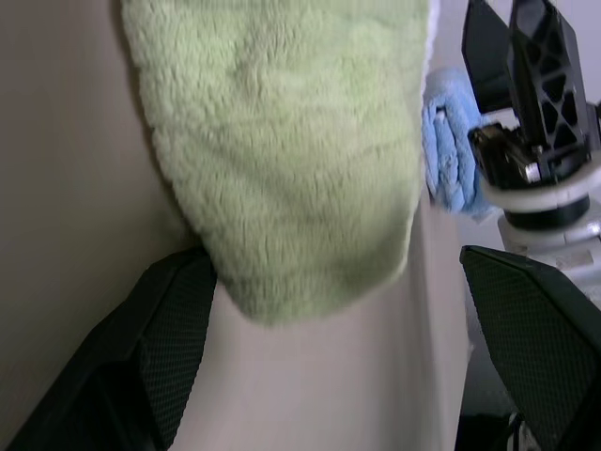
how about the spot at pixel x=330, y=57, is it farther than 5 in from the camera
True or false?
false
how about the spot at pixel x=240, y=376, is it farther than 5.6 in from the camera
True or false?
false
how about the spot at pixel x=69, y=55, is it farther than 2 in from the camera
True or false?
true
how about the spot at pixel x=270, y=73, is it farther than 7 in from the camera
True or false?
false
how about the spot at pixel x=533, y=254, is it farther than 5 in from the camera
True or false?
true
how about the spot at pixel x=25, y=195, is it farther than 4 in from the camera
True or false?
false
